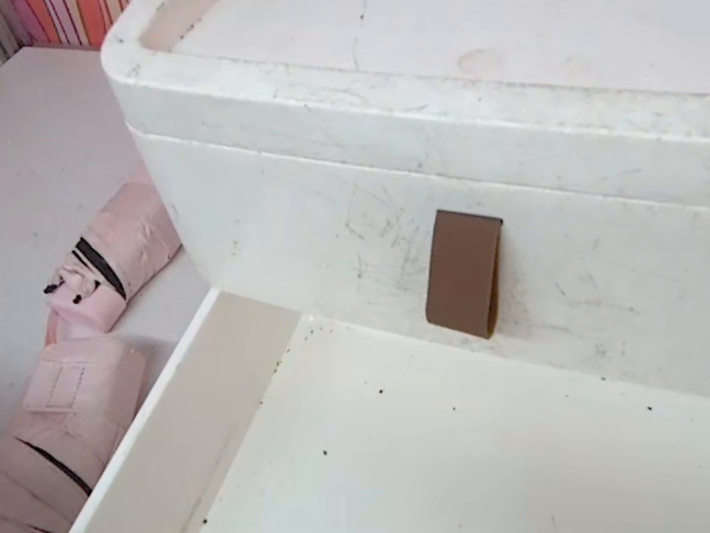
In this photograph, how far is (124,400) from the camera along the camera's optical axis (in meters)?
0.456

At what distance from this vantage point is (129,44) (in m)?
0.252

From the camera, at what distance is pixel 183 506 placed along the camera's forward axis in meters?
0.312

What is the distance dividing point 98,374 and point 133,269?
103mm

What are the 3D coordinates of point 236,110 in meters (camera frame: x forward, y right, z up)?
(0.227, -0.036, 0.046)

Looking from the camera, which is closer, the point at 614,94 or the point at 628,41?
the point at 614,94

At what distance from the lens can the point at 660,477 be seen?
0.971 feet

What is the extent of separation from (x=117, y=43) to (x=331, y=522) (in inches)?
7.63

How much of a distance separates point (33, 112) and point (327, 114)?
2.109ft

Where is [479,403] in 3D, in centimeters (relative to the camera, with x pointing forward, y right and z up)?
(32.8, 5.5, -5.5)

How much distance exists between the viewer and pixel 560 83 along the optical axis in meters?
0.209

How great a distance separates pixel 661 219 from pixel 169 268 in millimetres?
435

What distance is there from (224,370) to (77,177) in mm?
412

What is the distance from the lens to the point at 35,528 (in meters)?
0.404

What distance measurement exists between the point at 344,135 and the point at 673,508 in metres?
0.193

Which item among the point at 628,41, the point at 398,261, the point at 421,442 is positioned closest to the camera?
the point at 628,41

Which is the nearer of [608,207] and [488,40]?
[608,207]

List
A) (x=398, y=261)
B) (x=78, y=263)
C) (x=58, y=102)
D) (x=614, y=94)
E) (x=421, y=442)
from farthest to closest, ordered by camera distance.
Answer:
(x=58, y=102) > (x=78, y=263) > (x=421, y=442) > (x=398, y=261) > (x=614, y=94)

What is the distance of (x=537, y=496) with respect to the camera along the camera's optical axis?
303 millimetres

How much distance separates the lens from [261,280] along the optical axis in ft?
0.944

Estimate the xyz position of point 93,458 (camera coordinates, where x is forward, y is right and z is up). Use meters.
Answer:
(0.427, -0.143, -0.097)

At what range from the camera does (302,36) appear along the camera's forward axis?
0.839ft

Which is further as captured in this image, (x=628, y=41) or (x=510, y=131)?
(x=628, y=41)
